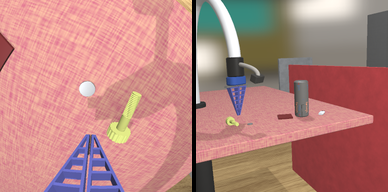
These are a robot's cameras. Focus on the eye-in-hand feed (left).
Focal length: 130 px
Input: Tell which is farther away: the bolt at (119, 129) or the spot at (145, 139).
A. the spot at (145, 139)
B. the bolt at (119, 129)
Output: A.
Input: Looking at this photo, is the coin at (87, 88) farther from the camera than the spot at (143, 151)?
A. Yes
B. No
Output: B.
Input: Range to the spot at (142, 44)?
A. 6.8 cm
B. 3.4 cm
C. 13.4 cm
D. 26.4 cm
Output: C.
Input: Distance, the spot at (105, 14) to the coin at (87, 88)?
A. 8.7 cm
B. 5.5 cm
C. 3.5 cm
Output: A.
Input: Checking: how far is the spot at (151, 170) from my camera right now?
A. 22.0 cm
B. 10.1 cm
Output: A.
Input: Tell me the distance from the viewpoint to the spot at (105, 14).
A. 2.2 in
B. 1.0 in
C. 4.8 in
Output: C.
